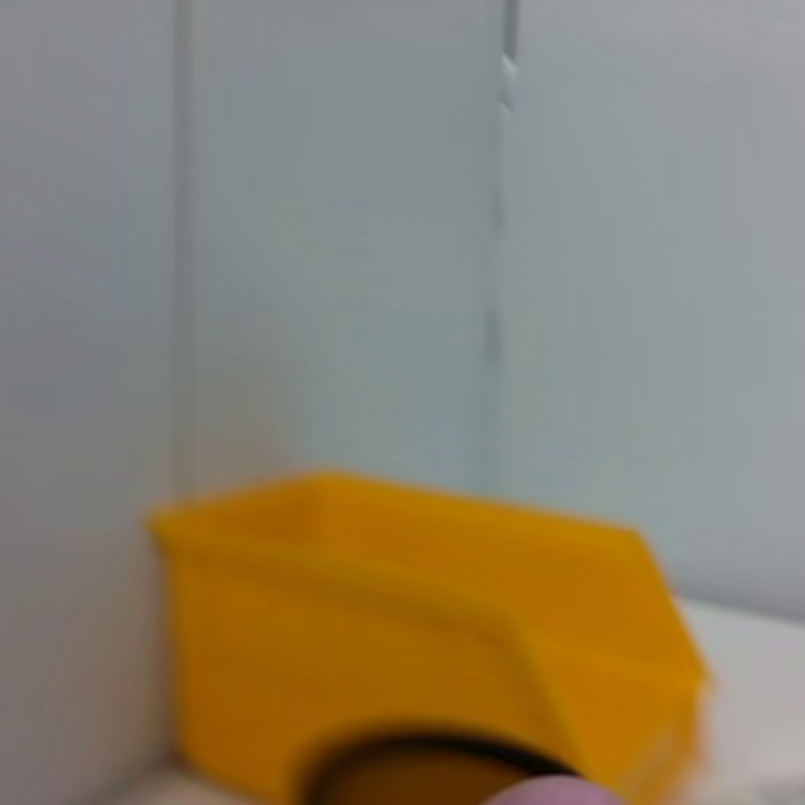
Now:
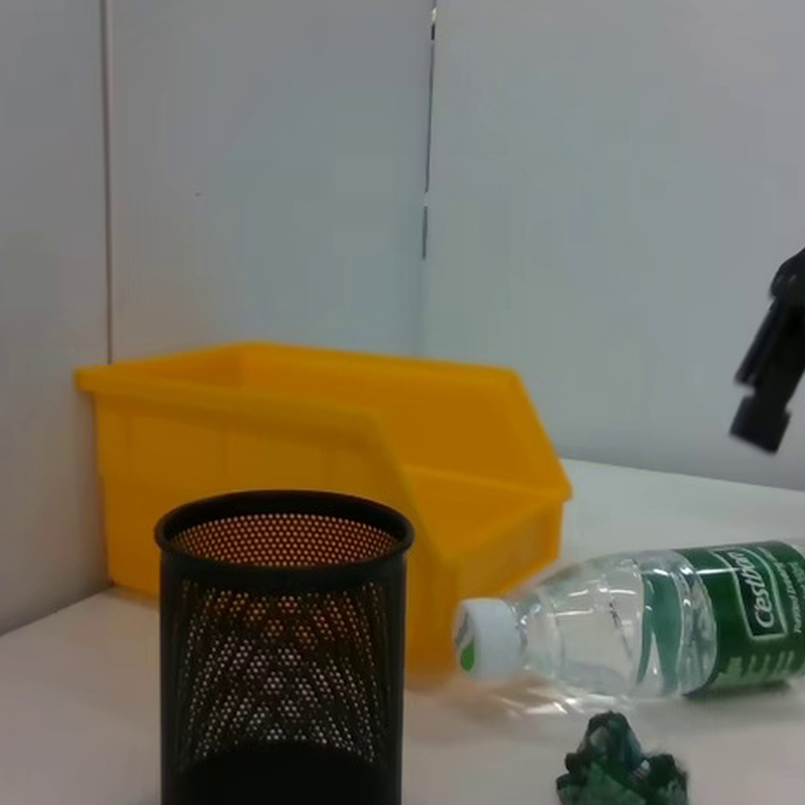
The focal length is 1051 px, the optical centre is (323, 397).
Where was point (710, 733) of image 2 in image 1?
out of view
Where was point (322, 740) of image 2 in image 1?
out of view
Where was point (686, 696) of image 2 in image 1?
out of view
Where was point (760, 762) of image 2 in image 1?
out of view
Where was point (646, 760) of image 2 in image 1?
out of view
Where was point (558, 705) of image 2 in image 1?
out of view
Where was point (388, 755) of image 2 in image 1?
out of view
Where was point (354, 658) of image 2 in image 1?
out of view
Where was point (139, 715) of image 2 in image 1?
out of view
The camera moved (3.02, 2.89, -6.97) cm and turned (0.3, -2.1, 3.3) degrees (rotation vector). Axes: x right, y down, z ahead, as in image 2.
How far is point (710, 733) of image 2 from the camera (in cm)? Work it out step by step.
Match in image 1: out of view, so can't triangulate
Depth ≈ 42.3 cm
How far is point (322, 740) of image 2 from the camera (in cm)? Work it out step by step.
Match in image 1: out of view, so can't triangulate
Depth ≈ 31.9 cm
